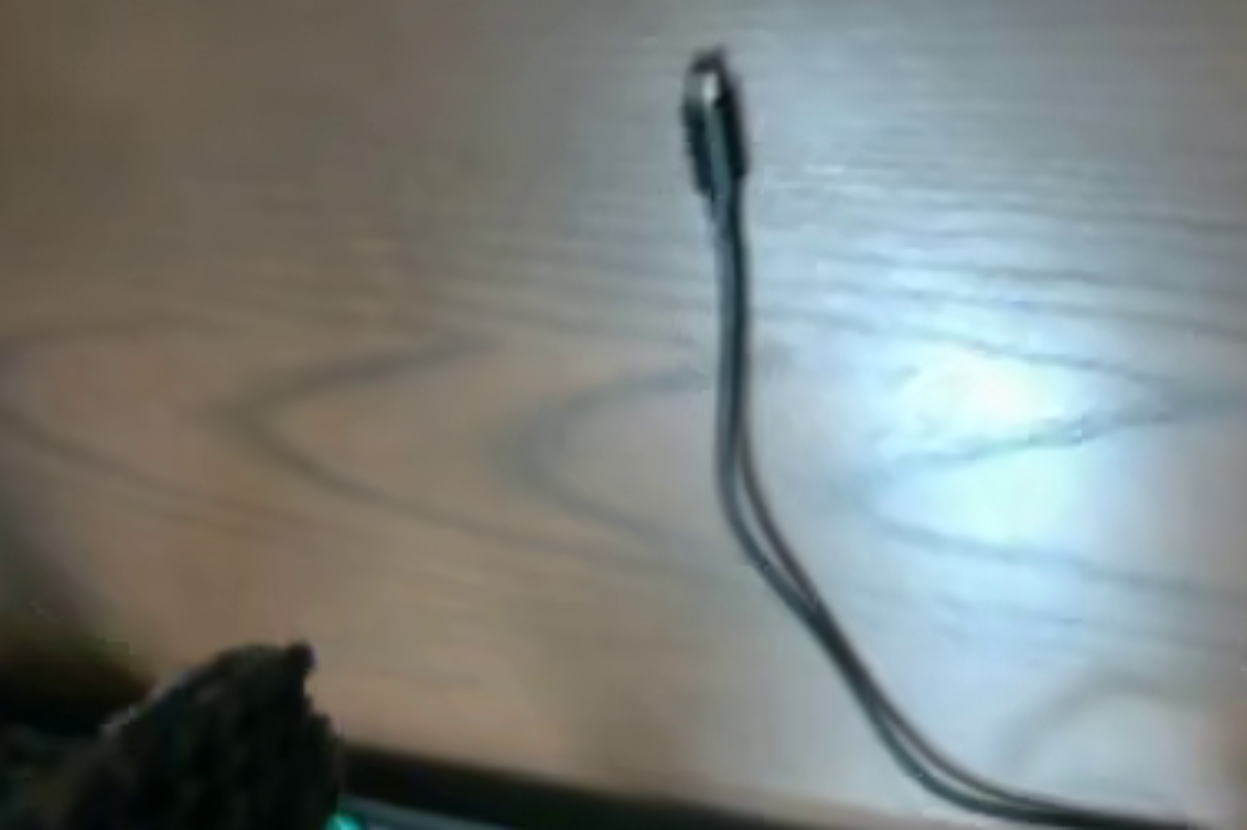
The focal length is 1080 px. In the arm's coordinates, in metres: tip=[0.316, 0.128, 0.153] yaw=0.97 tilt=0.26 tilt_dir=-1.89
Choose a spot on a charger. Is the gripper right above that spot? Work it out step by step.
Charger: pixel (709, 114)
Going straight down, the gripper lands at: (944, 124)
Gap right in the picture: about -0.053 m
Gap up in the picture: about -0.002 m
Picture right, in the arm's axes = (cos(yaw), sin(yaw)) = (cos(0.97), sin(0.97)) = (0.565, 0.825)
Picture up, in the arm's axes = (-sin(yaw), cos(yaw)) = (-0.825, 0.565)
Move = gap right * picture right + gap up * picture up = -0.053 * (0.565, 0.825) + (-0.002) * (-0.825, 0.565) = (-0.028, -0.045) m
Target = tip + move = (0.316, 0.128) + (-0.028, -0.045) = (0.288, 0.083) m
Length of the move = sqrt((-0.028)^2 + (-0.045)^2) = 0.053 m
Lined up (within 0.02 m)? 0.053 >= 0.02, so no
